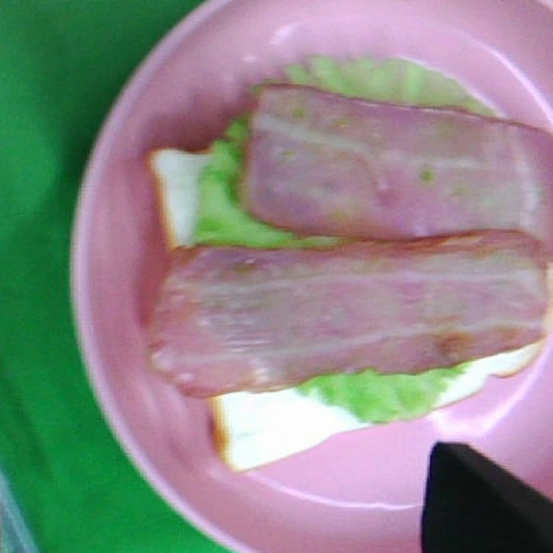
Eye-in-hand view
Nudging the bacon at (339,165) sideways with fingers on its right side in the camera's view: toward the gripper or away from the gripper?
toward the gripper

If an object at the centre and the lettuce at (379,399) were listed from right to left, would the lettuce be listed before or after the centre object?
before

